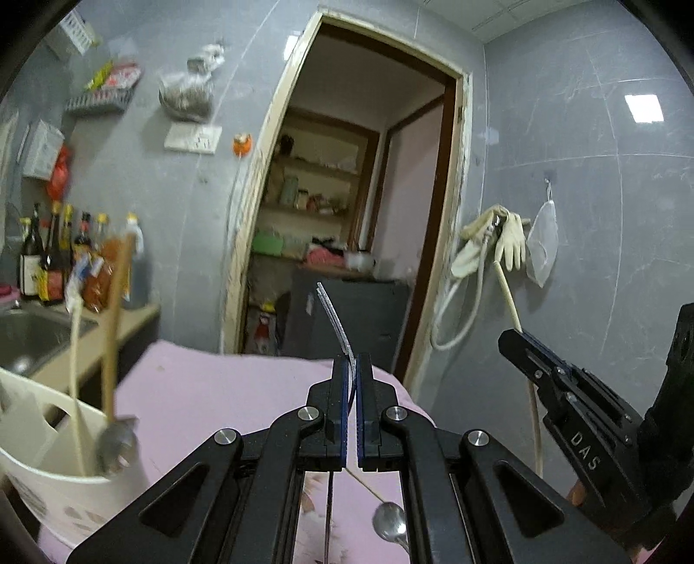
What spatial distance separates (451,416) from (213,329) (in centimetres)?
93.4

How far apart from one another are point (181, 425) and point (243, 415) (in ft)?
0.293

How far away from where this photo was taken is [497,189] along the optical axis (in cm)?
86.5

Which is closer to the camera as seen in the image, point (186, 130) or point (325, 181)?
point (186, 130)

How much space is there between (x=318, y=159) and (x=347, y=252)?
3.180ft

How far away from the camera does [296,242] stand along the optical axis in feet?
6.660

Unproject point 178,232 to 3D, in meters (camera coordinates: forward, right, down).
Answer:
(0.633, -0.484, -0.171)

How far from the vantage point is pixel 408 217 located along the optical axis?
1537mm

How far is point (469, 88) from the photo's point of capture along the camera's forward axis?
0.853m

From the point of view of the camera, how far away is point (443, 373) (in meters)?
1.036

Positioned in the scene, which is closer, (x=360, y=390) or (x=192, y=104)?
(x=360, y=390)

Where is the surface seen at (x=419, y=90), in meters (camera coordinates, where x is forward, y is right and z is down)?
(1.455, 0.507, -1.447)

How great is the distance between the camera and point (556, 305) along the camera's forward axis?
60.8 centimetres

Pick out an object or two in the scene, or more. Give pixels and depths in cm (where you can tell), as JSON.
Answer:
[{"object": "wooden-handled ladle", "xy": [111, 329]}, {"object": "cream chopstick", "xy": [507, 286]}, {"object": "open doorway", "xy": [347, 195], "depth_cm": 214.9}, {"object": "white utensil holder", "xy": [57, 503]}, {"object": "steel sink", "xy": [31, 334]}, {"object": "metal fork", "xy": [336, 323]}]

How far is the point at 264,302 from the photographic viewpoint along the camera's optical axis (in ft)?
6.677

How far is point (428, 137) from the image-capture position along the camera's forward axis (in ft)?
4.535

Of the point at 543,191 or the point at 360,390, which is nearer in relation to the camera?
the point at 360,390

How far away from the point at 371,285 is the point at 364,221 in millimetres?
943
